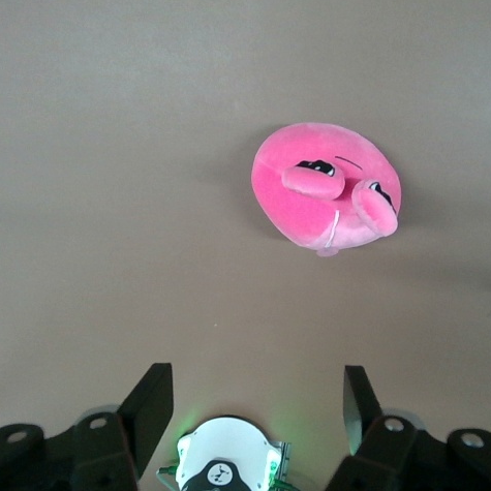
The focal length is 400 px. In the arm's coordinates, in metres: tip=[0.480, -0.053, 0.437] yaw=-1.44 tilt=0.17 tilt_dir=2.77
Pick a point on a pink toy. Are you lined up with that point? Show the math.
Pink toy: at (327, 188)
Where the gripper would land: (296, 235)
Offset right in the image ~ 0.035 m
Offset up in the image ~ 0.063 m
Image right, in the arm's axes = (cos(yaw), sin(yaw)) = (cos(-1.44), sin(-1.44)) = (0.130, -0.991)
Image up, in the arm's axes = (-sin(yaw), cos(yaw)) = (0.991, 0.130)
Move = offset right * image right + offset up * image up = 0.035 * (0.130, -0.991) + 0.063 * (0.991, 0.130) = (0.067, -0.026) m
Goal = tip + move = (0.480, -0.053) + (0.067, -0.026) = (0.547, -0.079) m
Distance to move = sqrt(0.067**2 + (-0.026)**2) = 0.072 m
Lined up (within 0.02 m)? 0.072 >= 0.02, so no
